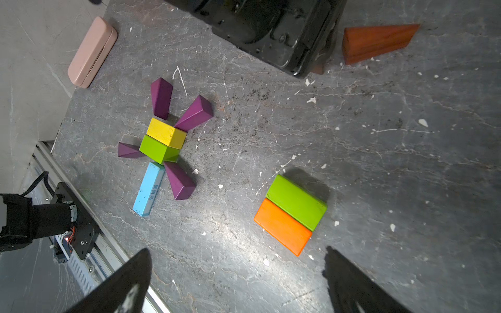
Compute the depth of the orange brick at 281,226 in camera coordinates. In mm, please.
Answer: 193 mm
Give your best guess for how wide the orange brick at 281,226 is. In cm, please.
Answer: 2.9 cm
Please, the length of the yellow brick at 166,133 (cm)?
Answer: 6.5 cm
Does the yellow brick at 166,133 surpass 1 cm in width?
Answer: yes
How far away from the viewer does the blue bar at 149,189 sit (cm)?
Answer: 30.1 cm
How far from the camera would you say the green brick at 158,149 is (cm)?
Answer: 28.3 cm
